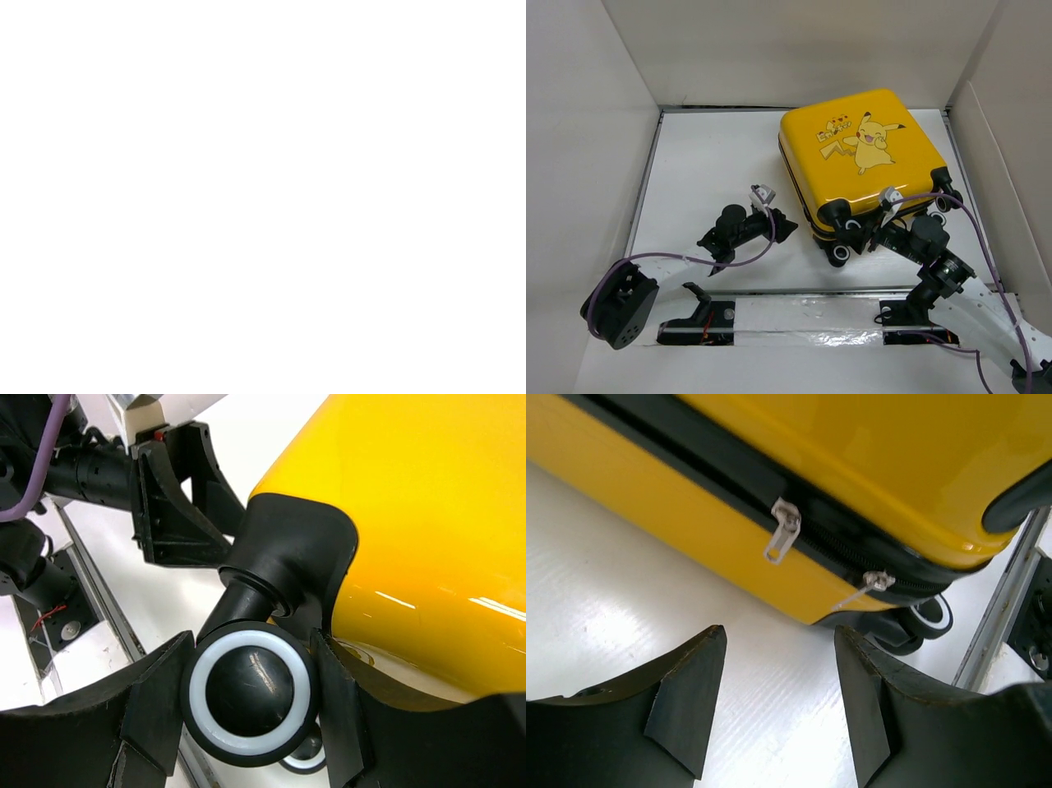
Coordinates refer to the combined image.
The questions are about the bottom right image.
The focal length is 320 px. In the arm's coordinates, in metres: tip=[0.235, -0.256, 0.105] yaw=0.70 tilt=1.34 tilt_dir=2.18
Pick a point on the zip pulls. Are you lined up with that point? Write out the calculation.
Zip pulls: at (782, 529)
Spot straight below the gripper: (732, 672)
Error right in the image ≈ -0.002 m
Error up in the image ≈ 0.049 m
Image right, in the arm's axes = (cos(yaw), sin(yaw)) = (cos(0.70), sin(0.70)) = (0.765, 0.644)
Image up, in the arm's axes = (-sin(yaw), cos(yaw)) = (-0.644, 0.765)
Move = error right * image right + error up * image up = -0.002 * (0.765, 0.644) + 0.049 * (-0.644, 0.765) = (-0.033, 0.036) m
New position = tip + move = (0.235, -0.256) + (-0.033, 0.036) = (0.202, -0.220) m
Distance to move = sqrt((-0.033)^2 + 0.036^2) = 0.049 m
Lined up (within 0.02 m)? 0.049 >= 0.02, so no
